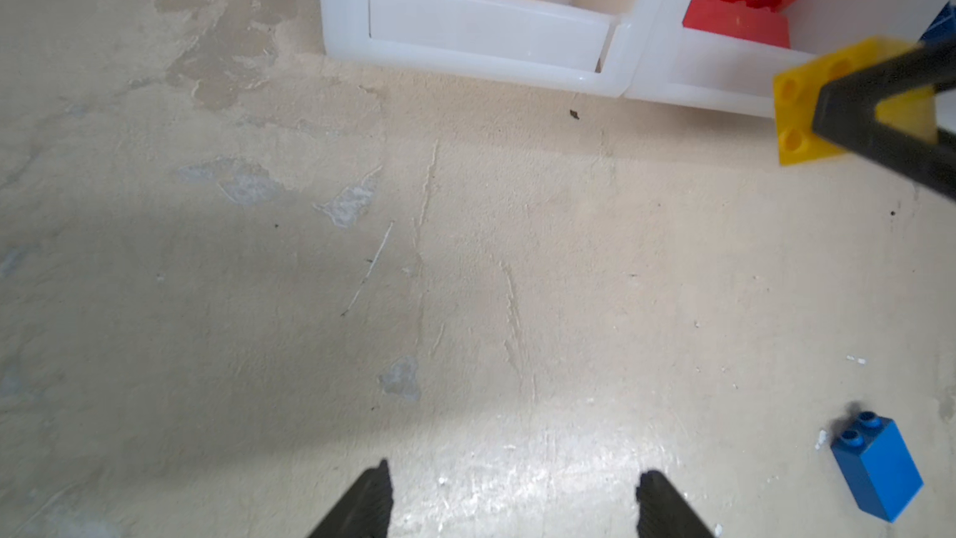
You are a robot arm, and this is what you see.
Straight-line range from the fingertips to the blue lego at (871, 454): 22 centimetres.
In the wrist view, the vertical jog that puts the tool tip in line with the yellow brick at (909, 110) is 7 centimetres up.
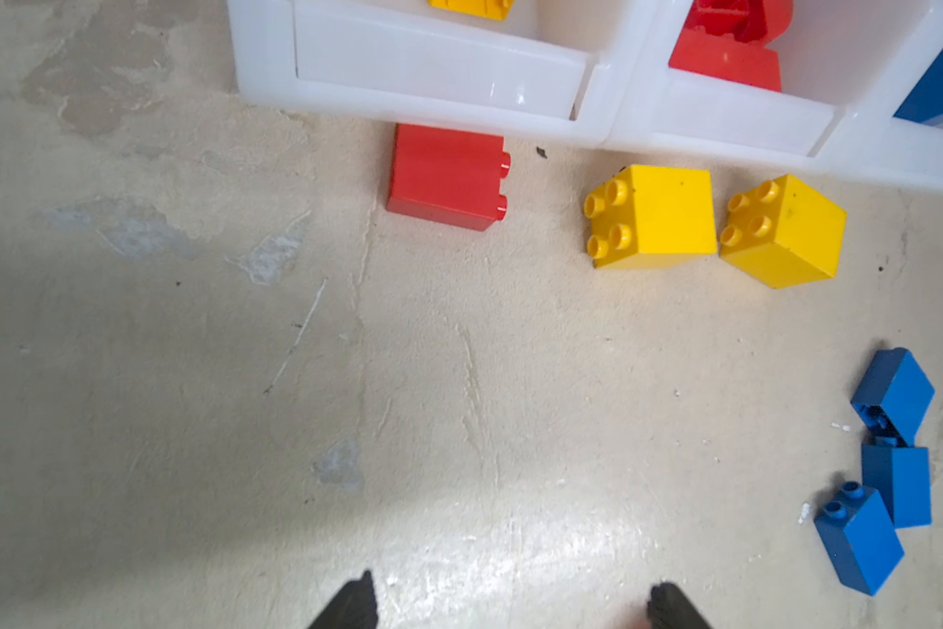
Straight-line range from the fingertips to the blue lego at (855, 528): 21 centimetres.
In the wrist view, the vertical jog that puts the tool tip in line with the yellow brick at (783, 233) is 3 centimetres up.
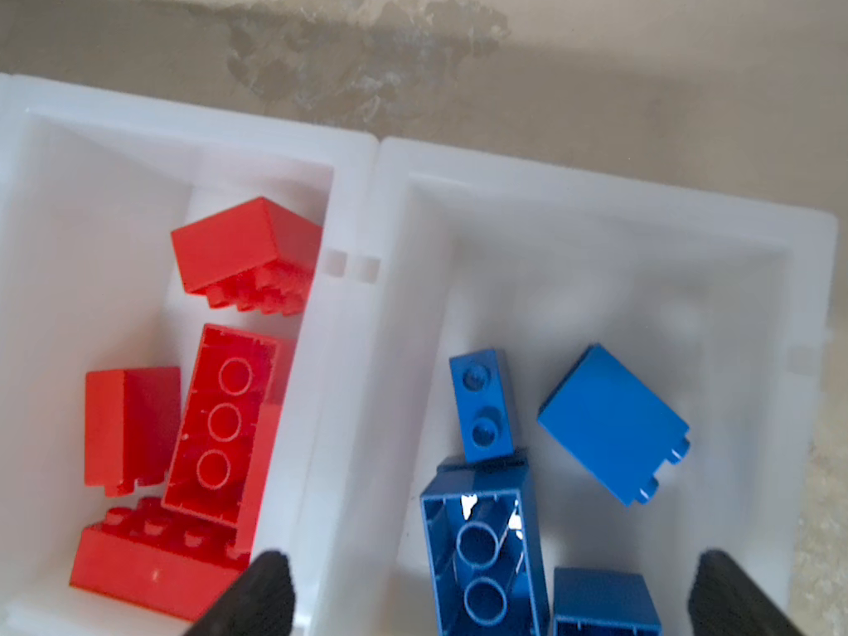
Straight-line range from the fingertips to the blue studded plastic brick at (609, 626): 10 centimetres.
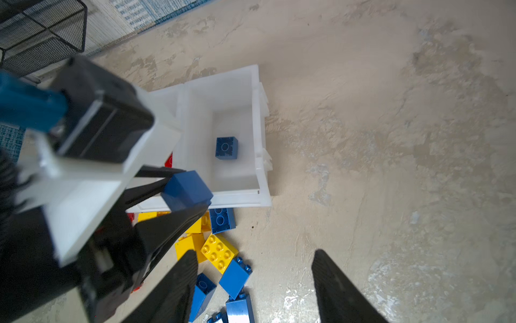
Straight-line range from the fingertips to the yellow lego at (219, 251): 20 centimetres.
